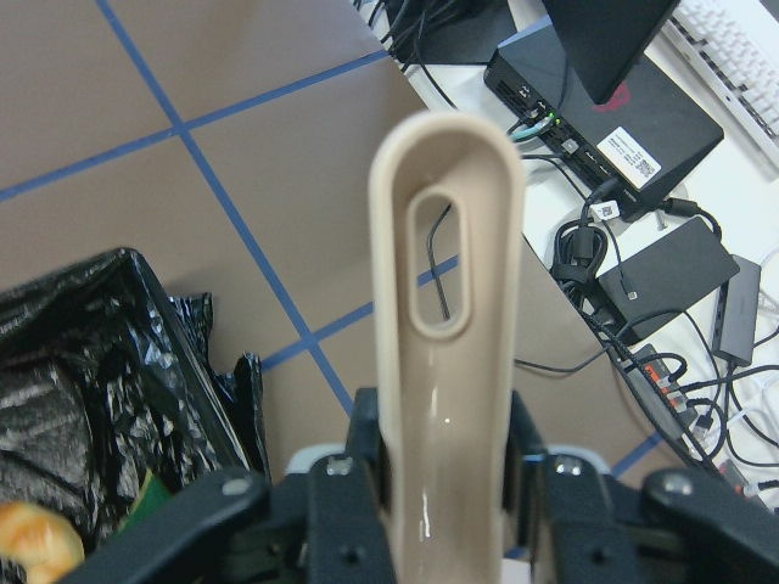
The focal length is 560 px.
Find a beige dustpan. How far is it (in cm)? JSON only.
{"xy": [444, 374], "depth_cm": 15.2}
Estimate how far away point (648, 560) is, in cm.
10.7
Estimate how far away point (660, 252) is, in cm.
68.9
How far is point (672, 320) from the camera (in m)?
0.672
